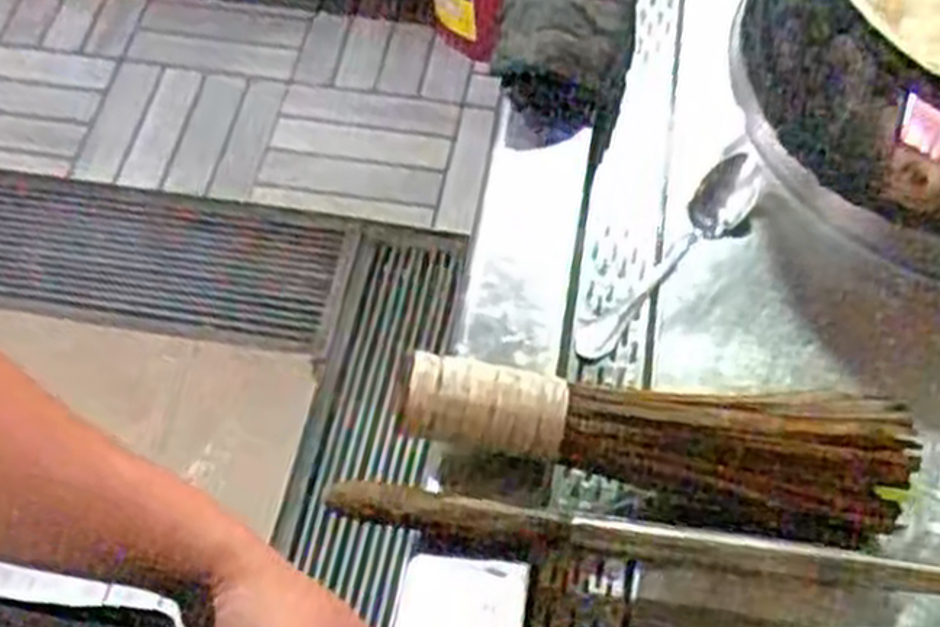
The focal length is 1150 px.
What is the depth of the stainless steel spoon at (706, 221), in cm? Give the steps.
Edges: (757, 156), (589, 364)
Real span parallel to the image plane ≈ 18.3 cm
Span in the image = sqrt((757 - 589)^2 + (364 - 156)^2) = 267 px
Depth = focal length * real span / span in the image = 1150 * 18.3 / 267 = 78.8 cm
